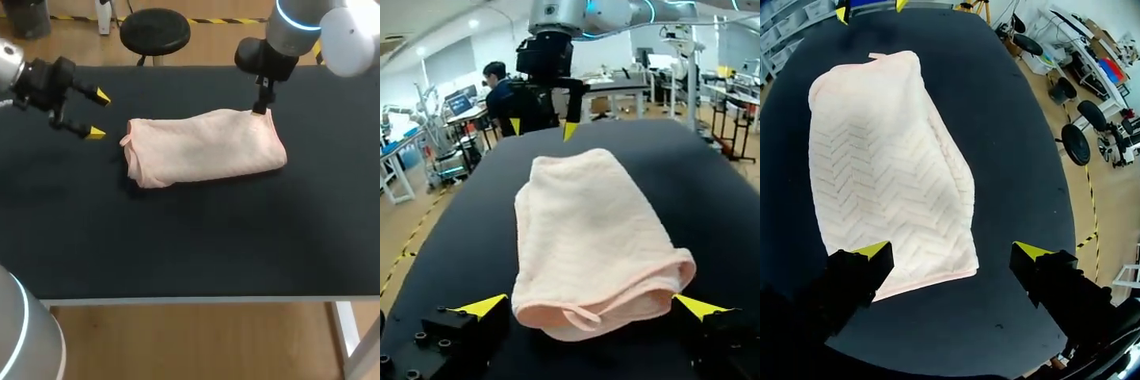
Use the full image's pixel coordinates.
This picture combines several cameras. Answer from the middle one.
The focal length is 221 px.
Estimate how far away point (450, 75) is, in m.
3.524
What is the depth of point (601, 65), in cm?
371.6
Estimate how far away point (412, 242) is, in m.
1.460
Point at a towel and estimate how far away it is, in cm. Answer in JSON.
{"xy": [592, 240], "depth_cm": 25.9}
